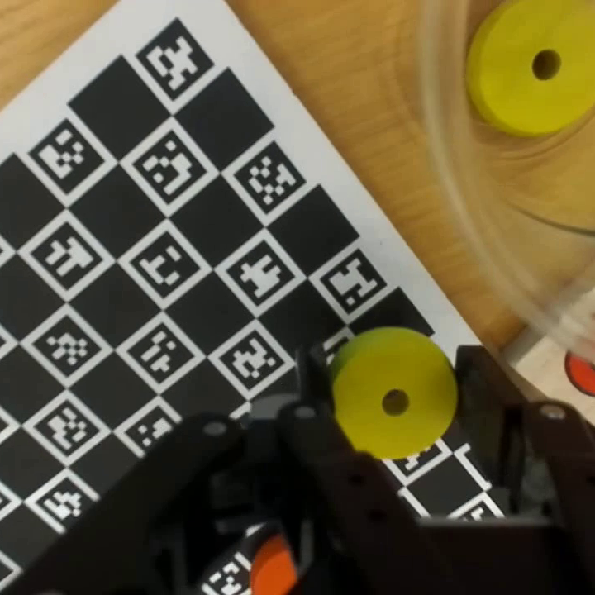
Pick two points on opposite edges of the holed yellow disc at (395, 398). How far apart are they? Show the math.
Physical size ~ 3.6 cm
Endpoints: (387, 328), (403, 457)
Size in the image = sqrt((403 - 387)**2 + (457 - 328)**2) = 130 px
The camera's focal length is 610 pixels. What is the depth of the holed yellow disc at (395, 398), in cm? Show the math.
Distance = focal length * physical size / size in the image = 610 * 3.6 / 130 = 16.9 cm
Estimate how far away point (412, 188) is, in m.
0.182
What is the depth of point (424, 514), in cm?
21.1
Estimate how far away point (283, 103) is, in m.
0.166
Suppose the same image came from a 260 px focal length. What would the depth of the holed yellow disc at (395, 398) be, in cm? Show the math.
Distance = focal length * physical size / size in the image = 260 * 3.6 / 130 = 7.2 cm
